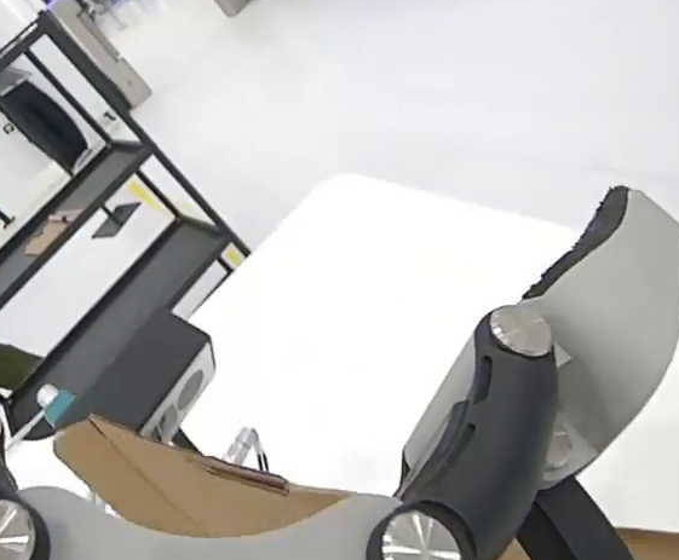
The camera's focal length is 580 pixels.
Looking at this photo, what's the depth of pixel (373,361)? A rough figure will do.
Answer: It's roughly 22 inches from the lens.
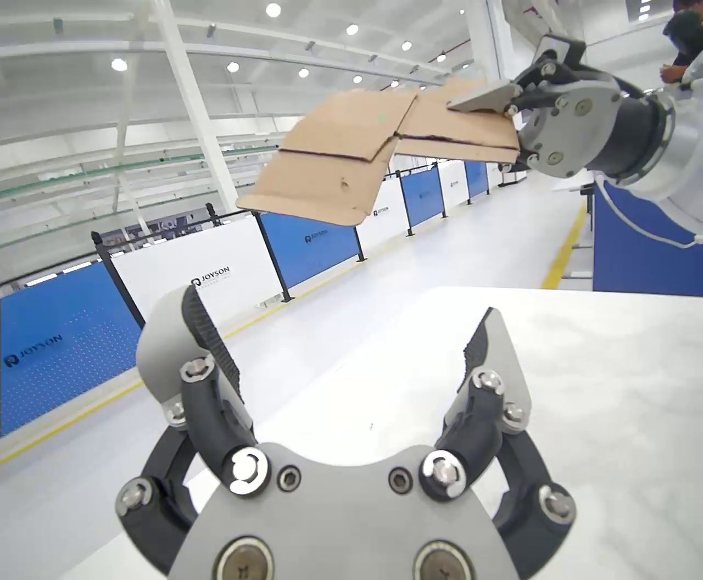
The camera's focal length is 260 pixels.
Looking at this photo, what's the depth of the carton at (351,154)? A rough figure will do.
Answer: It's roughly 8 inches from the lens.
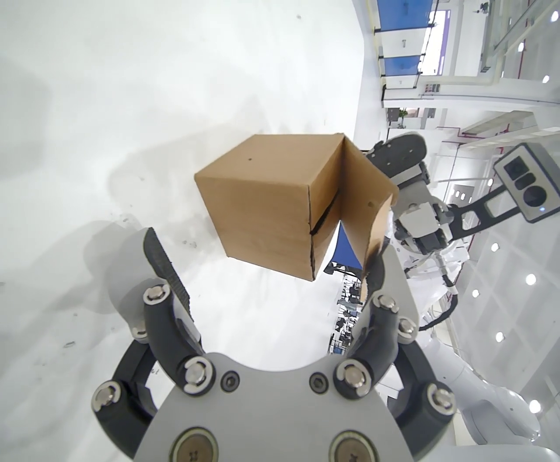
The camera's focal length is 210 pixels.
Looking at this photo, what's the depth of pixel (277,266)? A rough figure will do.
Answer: It's roughly 6 inches from the lens.
